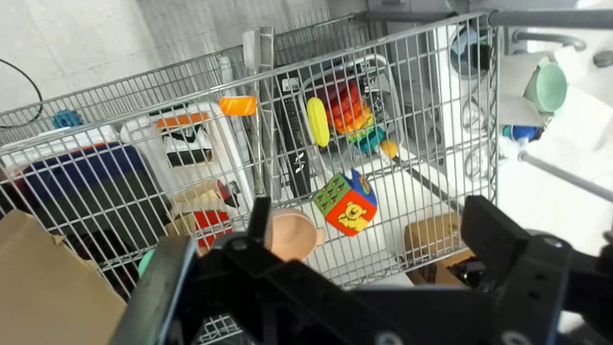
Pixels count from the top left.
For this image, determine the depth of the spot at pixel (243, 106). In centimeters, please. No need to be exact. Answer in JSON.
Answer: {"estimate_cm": 56}
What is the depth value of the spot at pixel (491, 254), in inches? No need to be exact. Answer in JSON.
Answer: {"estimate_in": 5}
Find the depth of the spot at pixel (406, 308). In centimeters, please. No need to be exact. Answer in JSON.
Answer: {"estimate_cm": 9}
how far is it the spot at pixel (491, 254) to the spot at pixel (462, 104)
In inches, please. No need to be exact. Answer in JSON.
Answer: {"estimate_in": 34}
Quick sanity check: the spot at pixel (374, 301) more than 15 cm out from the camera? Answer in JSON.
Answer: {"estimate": false}
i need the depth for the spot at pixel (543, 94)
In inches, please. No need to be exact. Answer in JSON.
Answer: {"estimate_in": 29}
